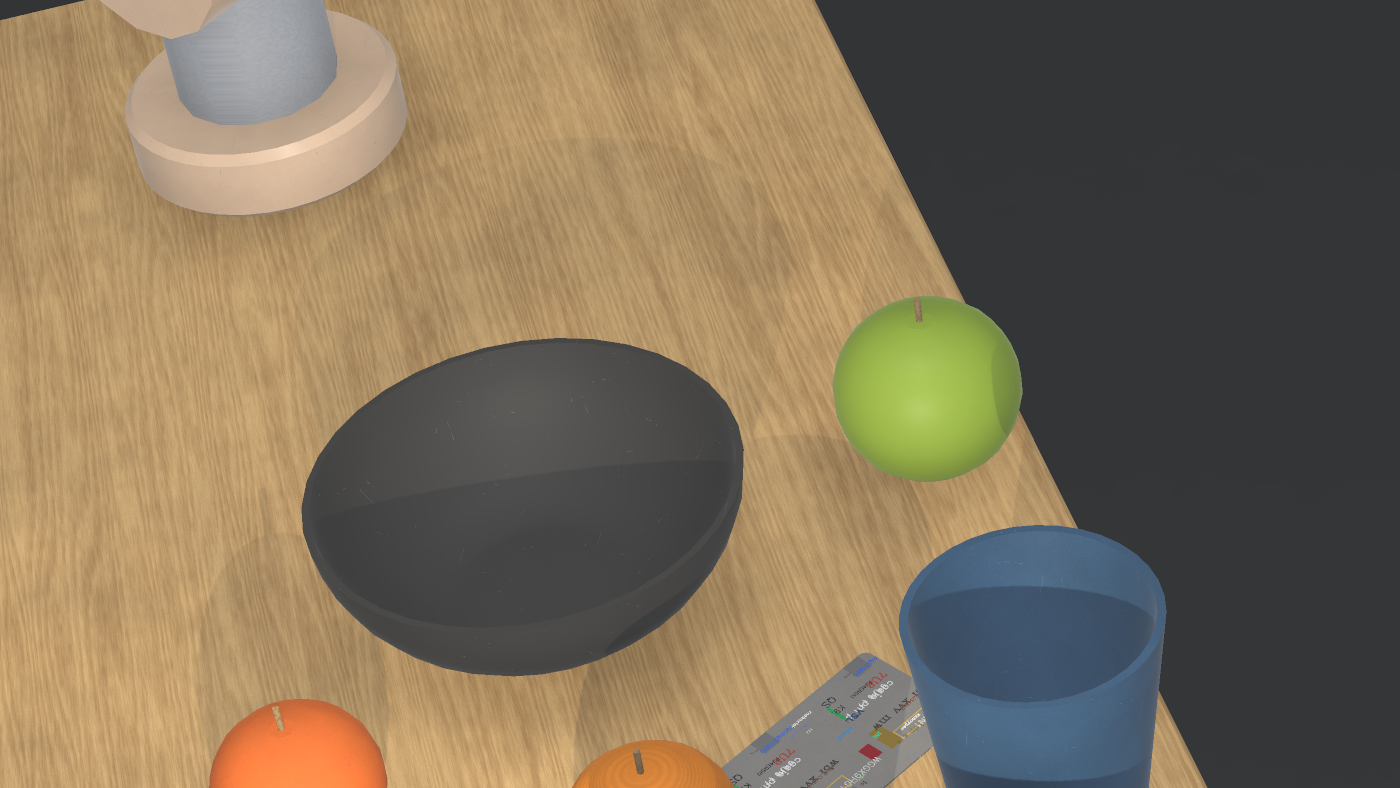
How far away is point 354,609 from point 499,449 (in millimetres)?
133

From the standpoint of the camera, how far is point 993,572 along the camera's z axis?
1164mm

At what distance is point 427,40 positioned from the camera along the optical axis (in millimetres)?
1656

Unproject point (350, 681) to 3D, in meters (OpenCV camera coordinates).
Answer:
(-0.135, 0.111, 1.308)

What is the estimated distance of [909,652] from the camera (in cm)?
111.9

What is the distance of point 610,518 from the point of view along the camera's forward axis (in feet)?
4.44

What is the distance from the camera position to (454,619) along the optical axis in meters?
1.32

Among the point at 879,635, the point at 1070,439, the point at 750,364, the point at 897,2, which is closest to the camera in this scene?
the point at 879,635

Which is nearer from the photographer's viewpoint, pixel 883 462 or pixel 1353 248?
pixel 883 462

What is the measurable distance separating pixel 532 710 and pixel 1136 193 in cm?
178.2

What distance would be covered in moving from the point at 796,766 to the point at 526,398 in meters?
0.21

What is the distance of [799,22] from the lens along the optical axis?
162.4 cm

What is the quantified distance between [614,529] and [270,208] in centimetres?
29.4

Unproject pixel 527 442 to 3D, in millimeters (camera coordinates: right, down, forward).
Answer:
(-70, 20, 1371)

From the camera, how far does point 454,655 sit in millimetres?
1247

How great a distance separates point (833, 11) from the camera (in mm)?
3273

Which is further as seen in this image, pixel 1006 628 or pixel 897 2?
pixel 897 2
